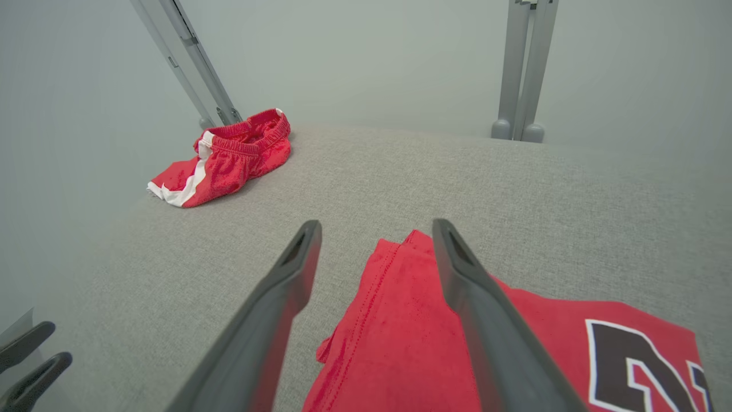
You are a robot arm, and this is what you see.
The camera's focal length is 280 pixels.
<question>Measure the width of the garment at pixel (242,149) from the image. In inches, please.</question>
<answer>Best guess: 3.8 in.</answer>
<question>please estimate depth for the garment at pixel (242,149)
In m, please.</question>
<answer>Roughly 0.388 m from the viewpoint.</answer>
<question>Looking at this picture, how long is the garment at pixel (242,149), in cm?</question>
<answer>That's around 24.3 cm.</answer>
